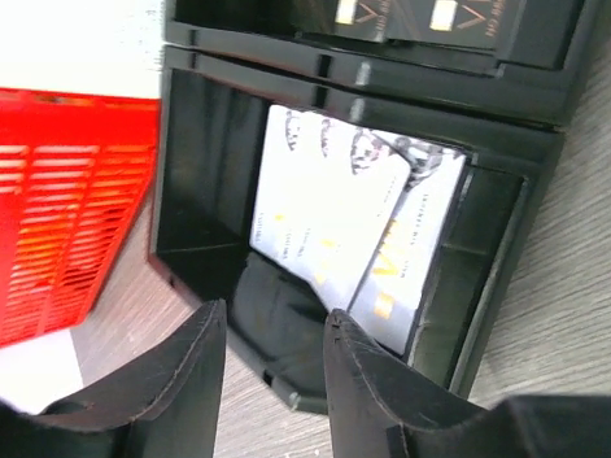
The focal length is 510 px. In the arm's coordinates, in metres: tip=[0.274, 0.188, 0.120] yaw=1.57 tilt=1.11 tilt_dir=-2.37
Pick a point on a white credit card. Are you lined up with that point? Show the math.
White credit card: at (68, 20)
Going straight down, the gripper lands at: (415, 291)
Offset right in the picture ≈ -0.137 m
Offset up in the picture ≈ 0.110 m
Picture right, in the arm's axes = (cos(yaw), sin(yaw)) = (cos(1.57), sin(1.57)) = (0.001, 1.000)
Picture up, in the arm's axes = (-sin(yaw), cos(yaw)) = (-1.000, 0.001)
Move = offset right × picture right + offset up × picture up = -0.137 × (0.001, 1.000) + 0.110 × (-1.000, 0.001) = (-0.110, -0.137) m
Goal = tip + move = (0.274, 0.188) + (-0.110, -0.137) = (0.164, 0.051) m
Distance to move = √((-0.110)² + (-0.137)²) = 0.176 m
Lined up (within 0.02 m)? 0.176 ≥ 0.02, so no
